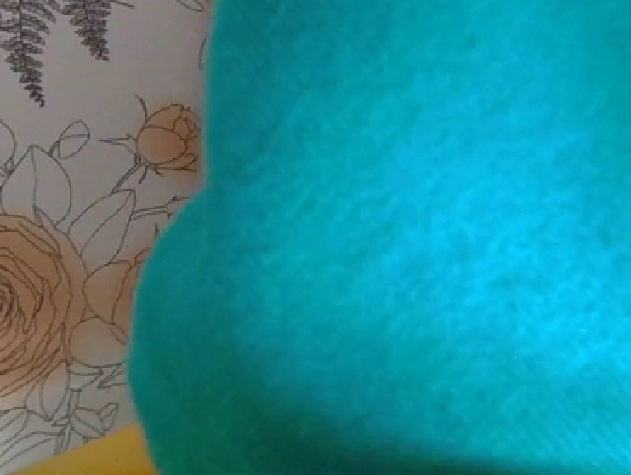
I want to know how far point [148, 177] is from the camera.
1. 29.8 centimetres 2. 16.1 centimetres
2.

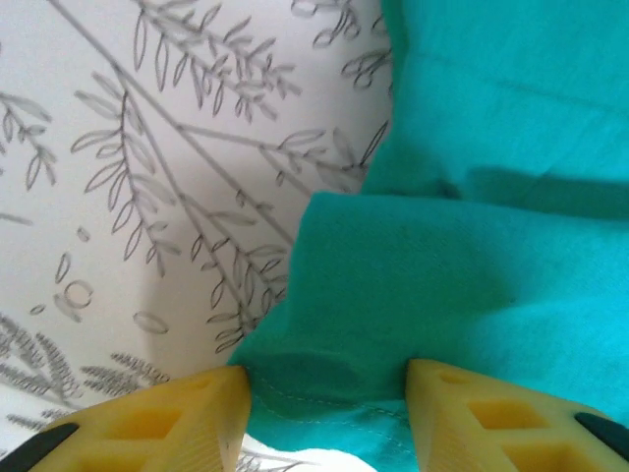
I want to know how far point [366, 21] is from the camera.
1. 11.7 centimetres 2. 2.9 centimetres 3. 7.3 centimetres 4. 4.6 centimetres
3.

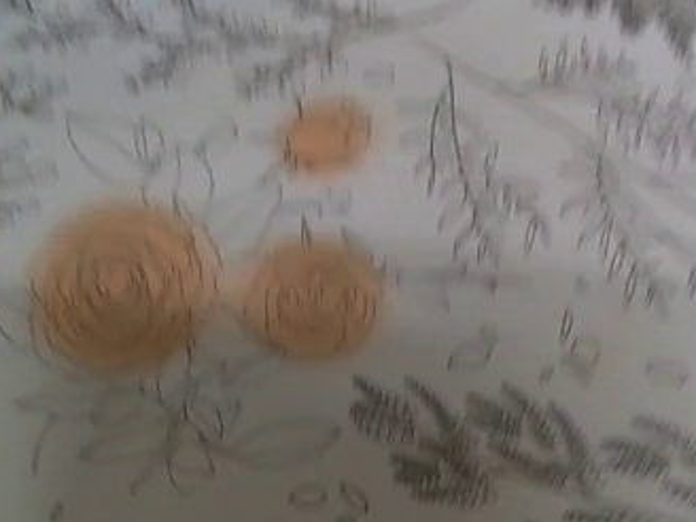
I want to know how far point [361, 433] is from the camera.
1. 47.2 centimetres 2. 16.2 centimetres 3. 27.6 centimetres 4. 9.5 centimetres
2.

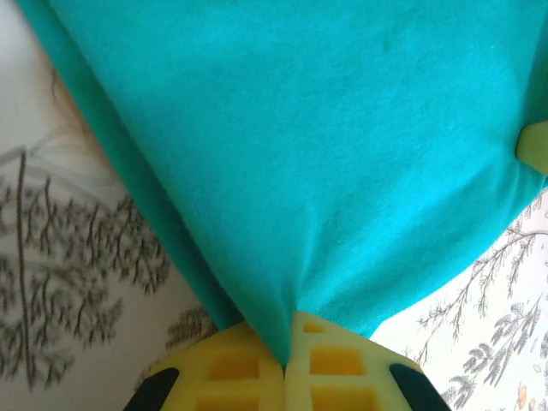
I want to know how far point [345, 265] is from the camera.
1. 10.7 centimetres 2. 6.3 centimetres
1.

